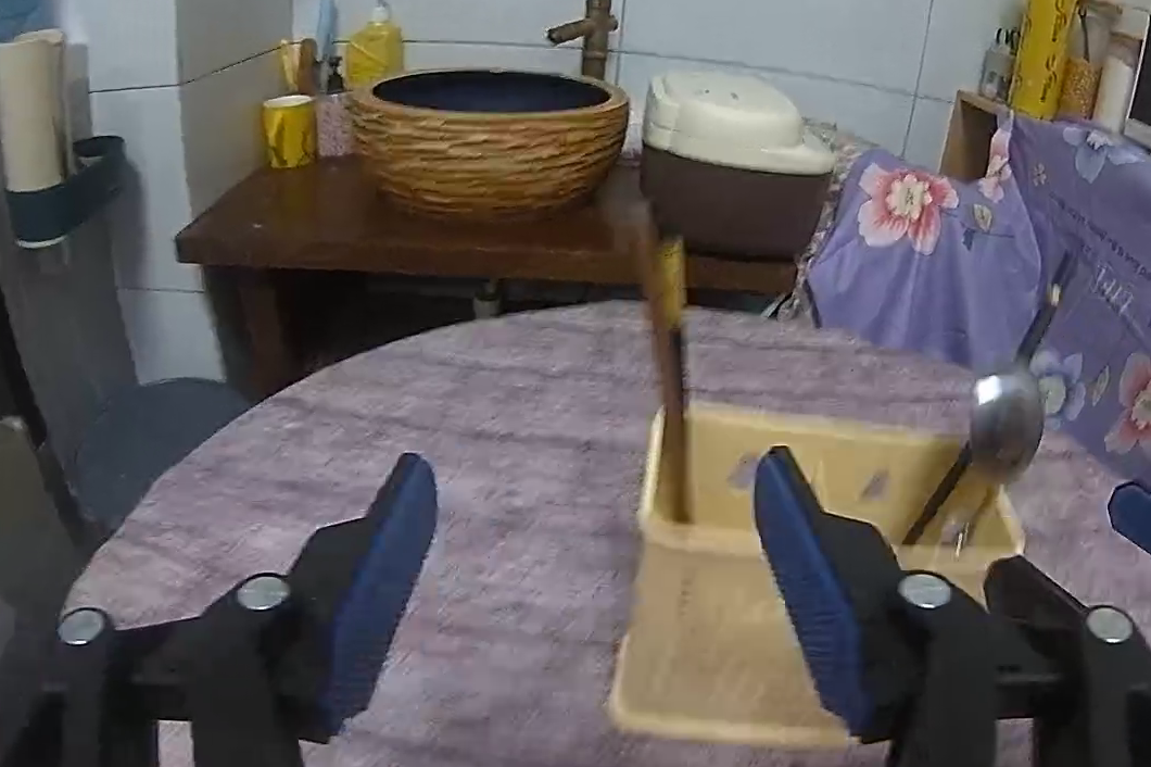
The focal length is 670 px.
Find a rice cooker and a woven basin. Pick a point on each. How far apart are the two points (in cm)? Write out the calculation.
Rice cooker: at (735, 177), depth ≈ 71.7 cm
Woven basin: at (470, 142), depth ≈ 74.3 cm
Gap in the image plane ≈ 30.1 cm
Depth gap = 74.3 − 71.7 = 2.6 cm
Distance = √(gap in the image plane² + depth gap²) = √(30.1² + 2.6²) = 30.2 cm
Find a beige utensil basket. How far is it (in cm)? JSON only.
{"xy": [711, 663], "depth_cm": 24.0}
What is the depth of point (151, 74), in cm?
69.4
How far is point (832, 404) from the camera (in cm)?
53.0
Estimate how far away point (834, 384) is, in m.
0.557
